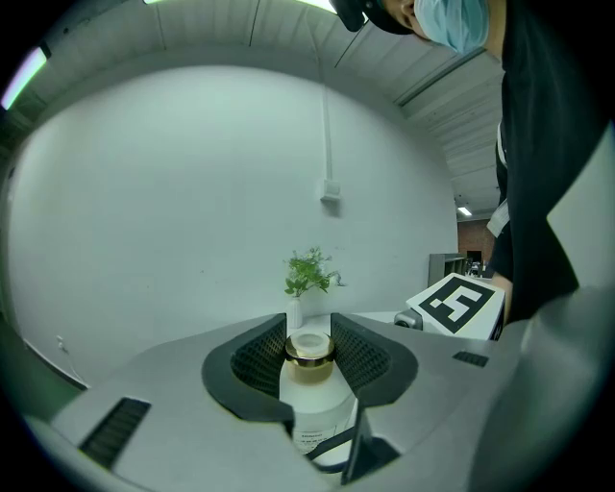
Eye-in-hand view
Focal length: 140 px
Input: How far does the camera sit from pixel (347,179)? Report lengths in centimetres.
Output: around 74.5 centimetres
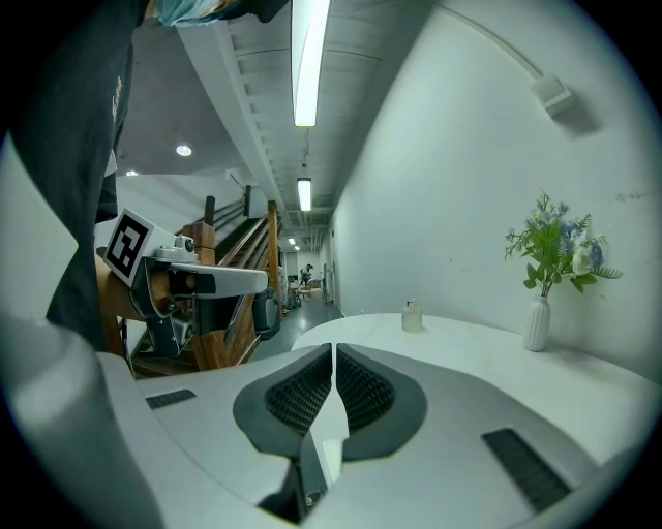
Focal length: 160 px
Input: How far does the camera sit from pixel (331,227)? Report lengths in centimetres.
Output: around 369.6 centimetres
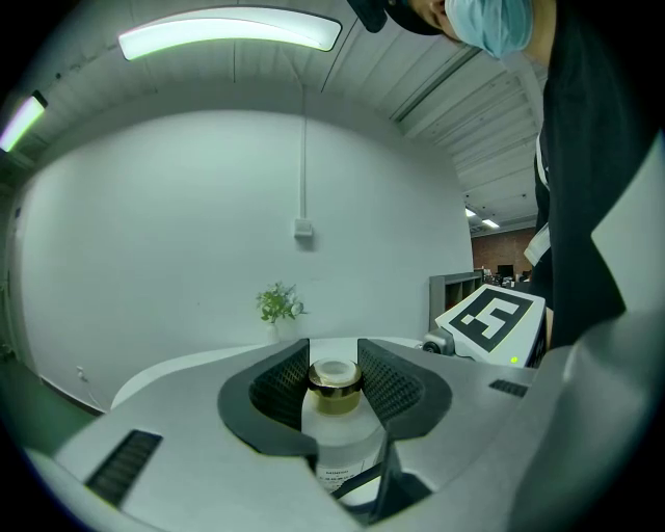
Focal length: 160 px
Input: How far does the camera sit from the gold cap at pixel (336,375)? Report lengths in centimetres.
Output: around 9.4 centimetres
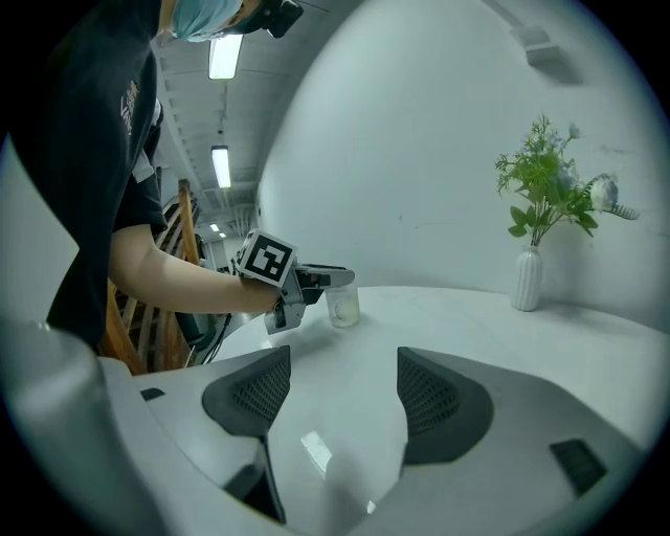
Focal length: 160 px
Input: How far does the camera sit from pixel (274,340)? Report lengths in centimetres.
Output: around 33.8 centimetres
